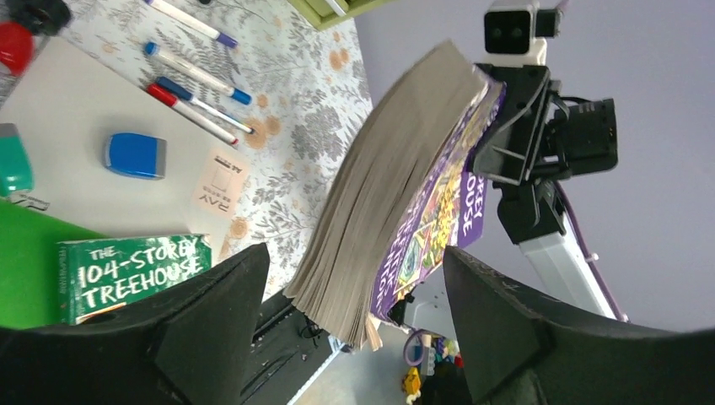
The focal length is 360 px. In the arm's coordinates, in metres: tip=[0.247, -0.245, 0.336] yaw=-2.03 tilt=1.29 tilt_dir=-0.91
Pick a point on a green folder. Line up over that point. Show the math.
Green folder: at (33, 232)
Spot straight below the gripper: (76, 260)
Error right in the picture ≈ -0.021 m
Error up in the picture ≈ 0.024 m
Picture right, in the arm's axes = (cos(yaw), sin(yaw)) = (cos(-2.03), sin(-2.03)) = (-0.443, -0.896)
Picture up, in the arm's axes = (-sin(yaw), cos(yaw)) = (0.896, -0.443)
Move = error right · picture right + error up · picture up = -0.021 · (-0.443, -0.896) + 0.024 · (0.896, -0.443) = (0.031, 0.008) m
New position = tip + move = (0.247, -0.245) + (0.031, 0.008) = (0.278, -0.237) m
Distance to move = √(0.031² + 0.008²) = 0.032 m
Lined up already (within 0.02 m)? 0.032 ≥ 0.02, so no
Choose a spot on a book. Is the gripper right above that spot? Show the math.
Book: at (115, 270)
Spot straight below the gripper: (76, 260)
Error right in the picture ≈ 0.032 m
Error up in the picture ≈ -0.008 m
Picture right, in the arm's axes = (cos(yaw), sin(yaw)) = (cos(-2.03), sin(-2.03)) = (-0.443, -0.896)
Picture up, in the arm's axes = (-sin(yaw), cos(yaw)) = (0.896, -0.443)
Move = error right · picture right + error up · picture up = 0.032 · (-0.443, -0.896) + (-0.008) · (0.896, -0.443) = (-0.021, -0.025) m
New position = tip + move = (0.247, -0.245) + (-0.021, -0.025) = (0.226, -0.270) m
Distance to move = √((-0.021)² + (-0.025)²) = 0.033 m
Lined up (within 0.02 m)? 0.033 ≥ 0.02, so no
